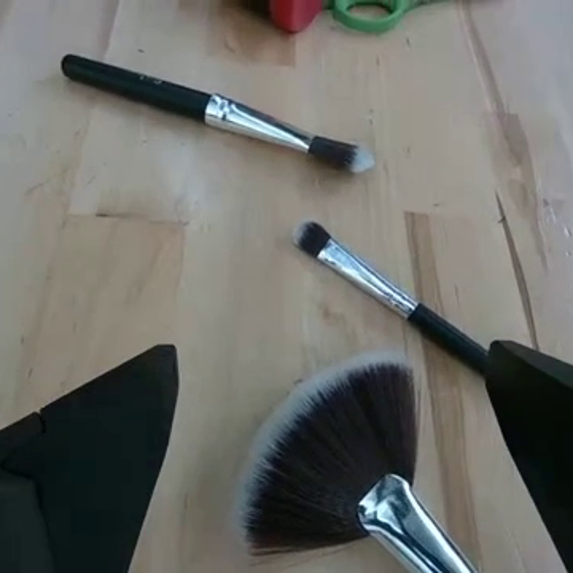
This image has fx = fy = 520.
> Suppose you drive the end effector forward by 30 cm. Would you still come up short of the handle at 148,89?
no
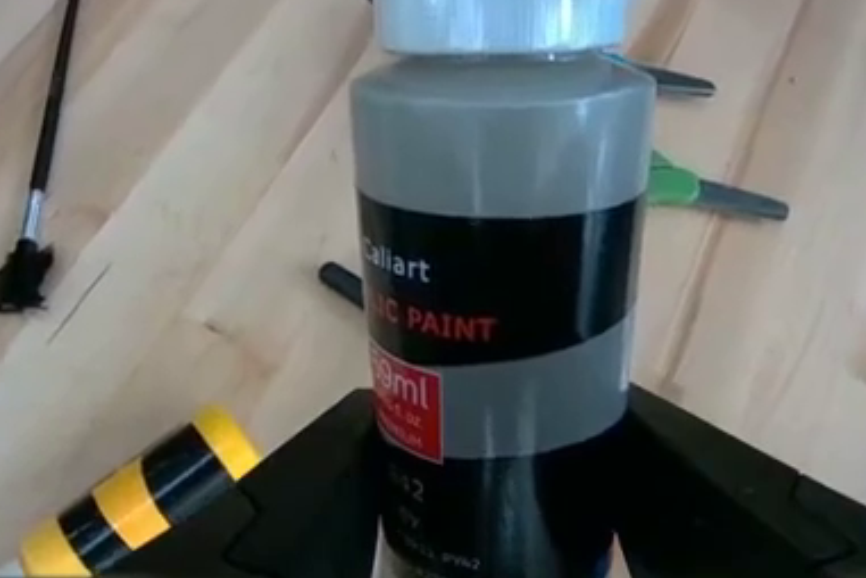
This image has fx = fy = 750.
> Suppose you drive the end effector forward by 30 cm. Would you still come up short of the thin black brush at 14,292?
no
